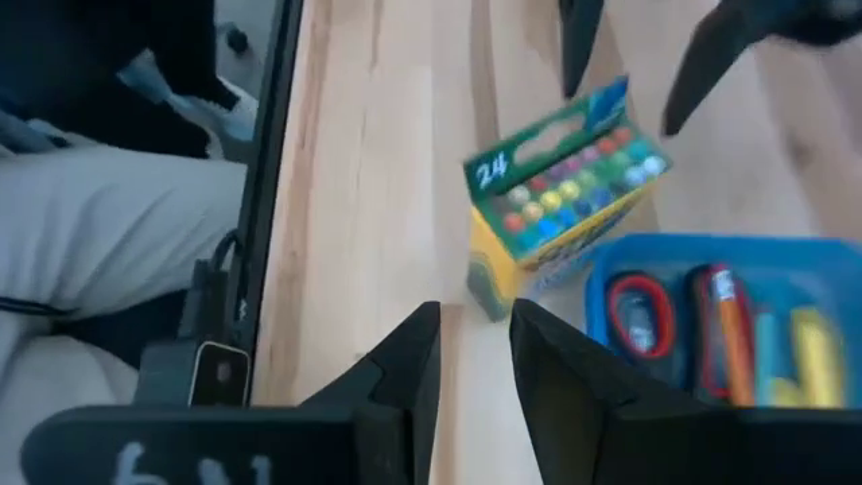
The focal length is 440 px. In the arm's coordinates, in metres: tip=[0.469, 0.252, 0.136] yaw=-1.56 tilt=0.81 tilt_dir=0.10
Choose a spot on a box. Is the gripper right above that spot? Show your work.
Box: at (560, 179)
Where the gripper would land: (476, 392)
Gap right in the picture ≈ 0.034 m
Gap up in the picture ≈ 0.063 m
Picture right, in the arm's axes = (cos(yaw), sin(yaw)) = (cos(-1.56), sin(-1.56)) = (0.011, -1.000)
Picture up, in the arm's axes = (-sin(yaw), cos(yaw)) = (1.000, 0.011)
Move = gap right × picture right + gap up × picture up = 0.034 × (0.011, -1.000) + 0.063 × (1.000, 0.011) = (0.063, -0.033) m
New position = tip + move = (0.469, 0.252) + (0.063, -0.033) = (0.532, 0.219) m
Length of the move = √(0.063² + (-0.033)²) = 0.071 m
Lined up (within 0.02 m)? 0.071 ≥ 0.02, so no
